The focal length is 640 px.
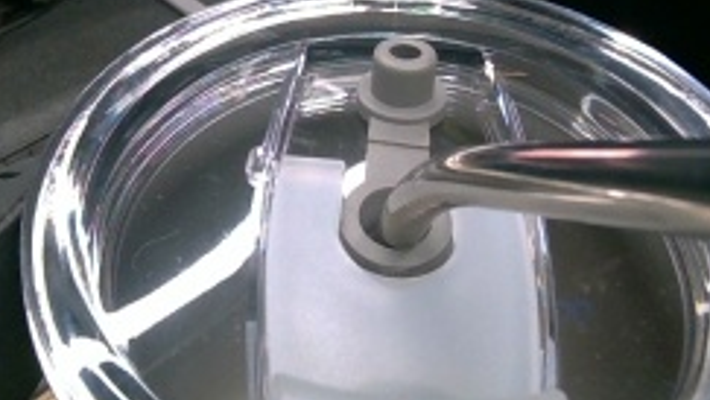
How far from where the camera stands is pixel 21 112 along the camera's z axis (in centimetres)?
166.2

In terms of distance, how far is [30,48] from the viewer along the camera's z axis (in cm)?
189.6

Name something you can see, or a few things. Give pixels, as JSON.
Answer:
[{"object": "clear lid", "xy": [191, 235]}, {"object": "bent metal straw", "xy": [647, 185]}]

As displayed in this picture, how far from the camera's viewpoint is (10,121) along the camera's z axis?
5.371ft

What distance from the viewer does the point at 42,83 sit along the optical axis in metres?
1.75
